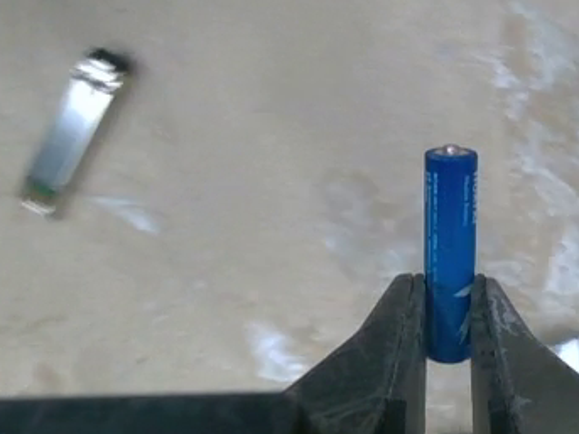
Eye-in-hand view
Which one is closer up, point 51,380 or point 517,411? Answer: Point 517,411
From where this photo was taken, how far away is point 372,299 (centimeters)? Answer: 25.0 cm
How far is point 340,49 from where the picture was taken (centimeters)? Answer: 24.8 cm
